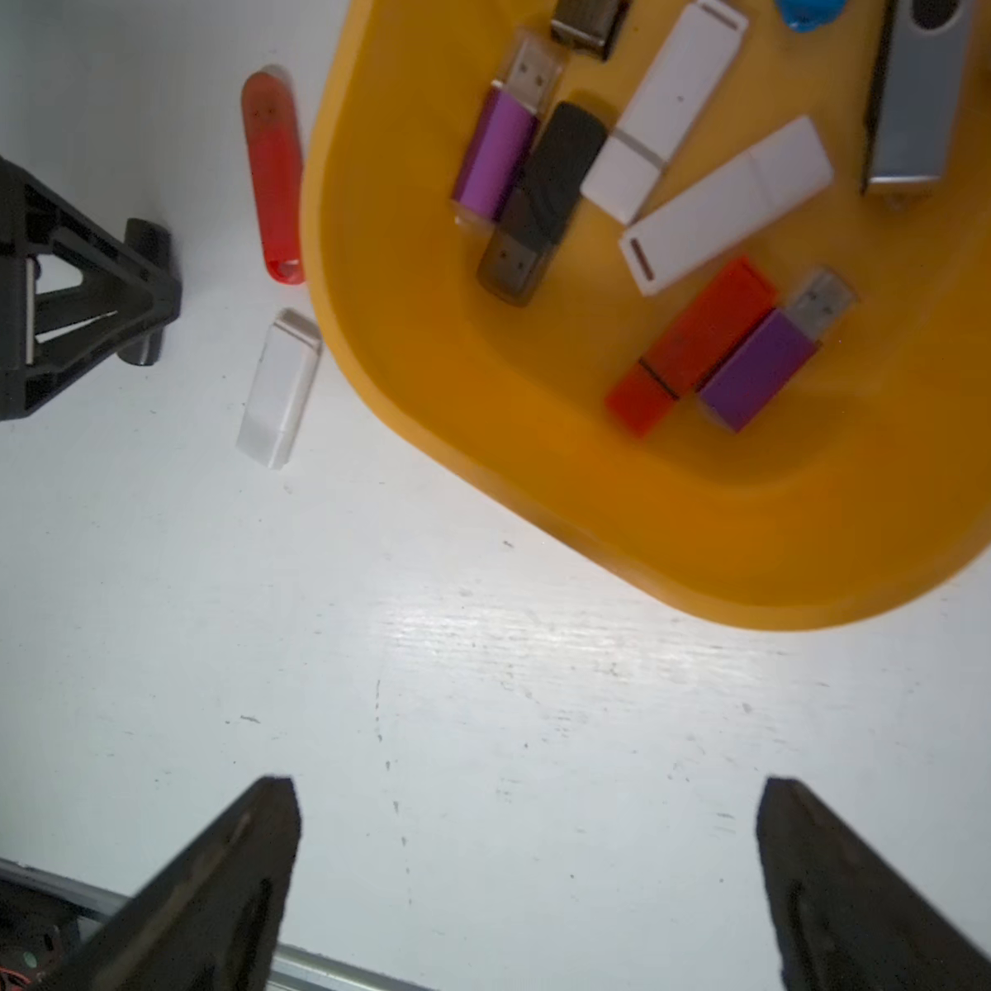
How far off are the gripper fingertips from the white flash drive at x=695, y=56, in cm? No need to be exact. The gap from the gripper tips to the white flash drive at x=695, y=56 is around 18 centimetres.
fingertips—the yellow tray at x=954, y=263 distance, in cm? No need to be exact. From the fingertips, the distance to the yellow tray comes to 17 centimetres.
